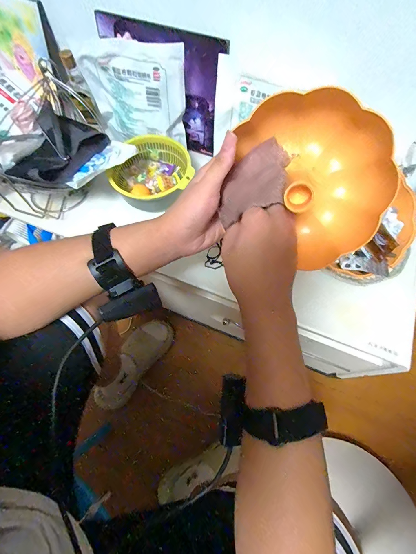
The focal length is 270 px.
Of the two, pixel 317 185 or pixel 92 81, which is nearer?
pixel 317 185

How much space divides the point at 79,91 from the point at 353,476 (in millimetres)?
1105

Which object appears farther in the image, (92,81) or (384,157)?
(92,81)

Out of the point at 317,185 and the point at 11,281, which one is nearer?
the point at 11,281

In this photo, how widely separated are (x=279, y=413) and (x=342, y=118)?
286mm

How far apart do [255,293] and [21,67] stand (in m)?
0.725

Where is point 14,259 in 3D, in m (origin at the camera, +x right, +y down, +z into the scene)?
(-0.199, -0.018, 0.277)

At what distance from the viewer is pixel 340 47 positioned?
30.59 inches

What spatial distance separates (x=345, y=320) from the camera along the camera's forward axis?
456 millimetres

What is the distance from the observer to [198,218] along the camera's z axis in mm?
296

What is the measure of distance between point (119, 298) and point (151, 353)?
0.450 metres

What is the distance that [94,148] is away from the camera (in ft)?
1.607

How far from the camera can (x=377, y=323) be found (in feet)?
1.467

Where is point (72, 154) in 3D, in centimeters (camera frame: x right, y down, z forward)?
(-23.9, -21.7, 47.6)

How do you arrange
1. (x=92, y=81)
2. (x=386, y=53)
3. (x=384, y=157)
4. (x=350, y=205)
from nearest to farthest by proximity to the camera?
(x=384, y=157), (x=350, y=205), (x=92, y=81), (x=386, y=53)

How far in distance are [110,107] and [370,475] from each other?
102.0cm

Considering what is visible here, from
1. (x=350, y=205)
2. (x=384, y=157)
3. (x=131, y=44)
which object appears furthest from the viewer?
(x=131, y=44)

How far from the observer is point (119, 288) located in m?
0.312

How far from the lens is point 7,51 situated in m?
0.563

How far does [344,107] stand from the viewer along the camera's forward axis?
25.7 centimetres

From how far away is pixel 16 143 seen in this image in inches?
20.48

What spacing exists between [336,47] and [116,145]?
75.0 cm

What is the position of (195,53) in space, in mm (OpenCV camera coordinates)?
(-20, -376, 452)
